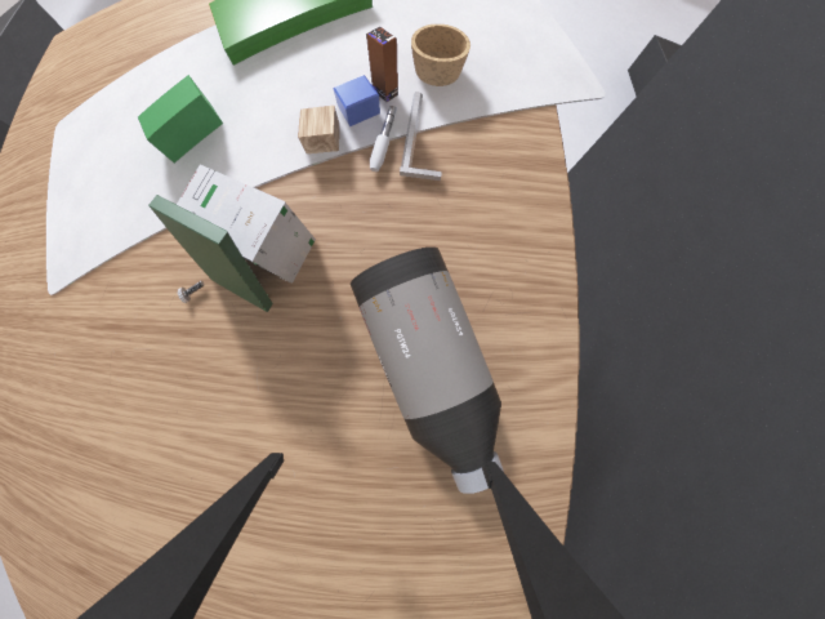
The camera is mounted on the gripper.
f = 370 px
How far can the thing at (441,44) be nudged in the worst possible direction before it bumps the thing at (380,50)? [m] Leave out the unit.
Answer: 0.021
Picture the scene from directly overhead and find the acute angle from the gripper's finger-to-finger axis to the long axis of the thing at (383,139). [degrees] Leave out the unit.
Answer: 79
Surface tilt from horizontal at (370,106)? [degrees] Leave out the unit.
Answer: 89
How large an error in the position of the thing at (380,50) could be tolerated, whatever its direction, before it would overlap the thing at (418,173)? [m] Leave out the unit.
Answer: 0.012
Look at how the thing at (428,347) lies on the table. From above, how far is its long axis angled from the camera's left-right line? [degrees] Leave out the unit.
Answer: 68
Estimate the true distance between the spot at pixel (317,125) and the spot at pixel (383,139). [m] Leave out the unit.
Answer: 0.048
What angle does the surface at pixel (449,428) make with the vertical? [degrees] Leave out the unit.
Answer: 76
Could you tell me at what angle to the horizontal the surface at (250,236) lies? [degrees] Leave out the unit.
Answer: 0
